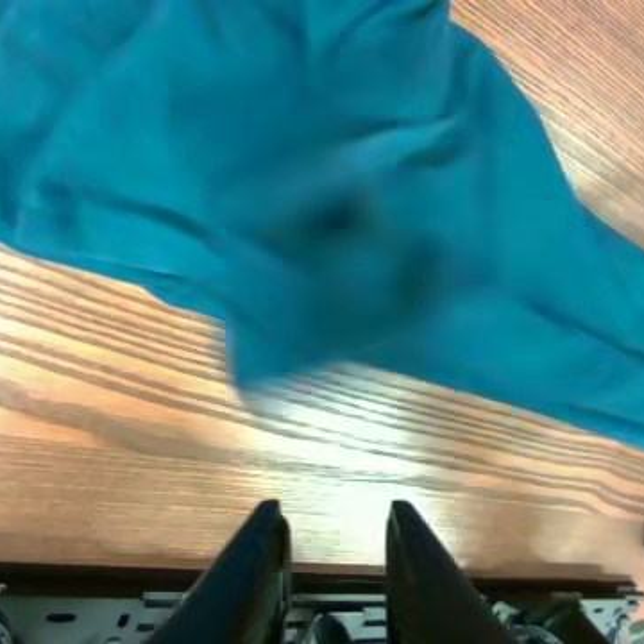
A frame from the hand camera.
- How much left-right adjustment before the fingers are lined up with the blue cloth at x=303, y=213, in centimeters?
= left 2
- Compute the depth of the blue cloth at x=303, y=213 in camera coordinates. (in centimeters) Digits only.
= 30
